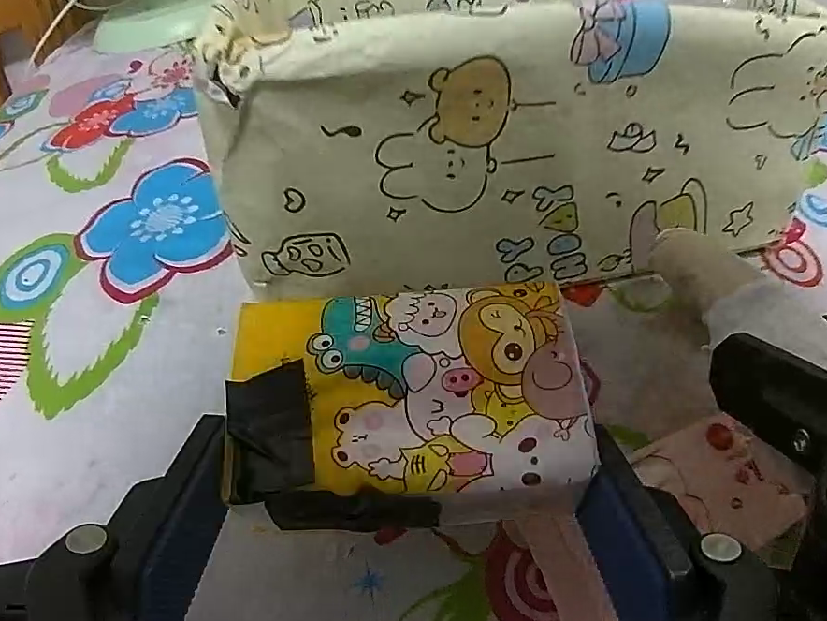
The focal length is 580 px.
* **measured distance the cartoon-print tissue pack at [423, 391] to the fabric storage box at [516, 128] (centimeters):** 6.6
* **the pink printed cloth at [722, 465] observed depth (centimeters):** 12.7
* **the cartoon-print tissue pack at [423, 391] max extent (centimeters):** 7.2
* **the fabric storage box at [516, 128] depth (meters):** 0.134
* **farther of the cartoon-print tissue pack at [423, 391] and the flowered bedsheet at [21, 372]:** flowered bedsheet
